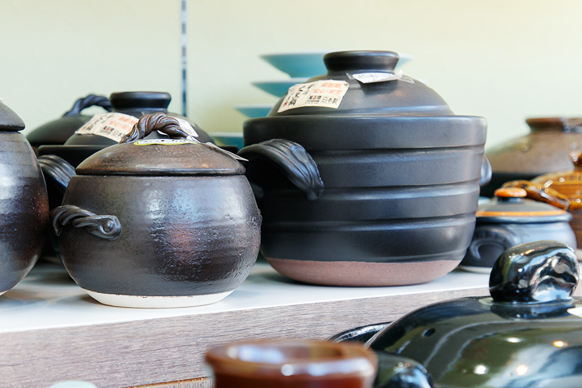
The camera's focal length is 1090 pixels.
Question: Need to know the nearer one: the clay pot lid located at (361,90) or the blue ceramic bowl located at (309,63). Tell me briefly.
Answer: The nearer one is the clay pot lid.

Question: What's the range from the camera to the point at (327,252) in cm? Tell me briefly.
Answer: It's about 108.8 centimeters away.

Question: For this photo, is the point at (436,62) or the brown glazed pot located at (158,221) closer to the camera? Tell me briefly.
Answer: The brown glazed pot located at (158,221) is nearer the lens.

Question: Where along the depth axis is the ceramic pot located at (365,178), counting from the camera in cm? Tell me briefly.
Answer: 106.9 centimeters from the camera.

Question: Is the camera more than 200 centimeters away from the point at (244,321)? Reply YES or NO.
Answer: NO

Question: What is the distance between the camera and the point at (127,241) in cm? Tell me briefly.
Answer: It's 95.3 centimeters away.

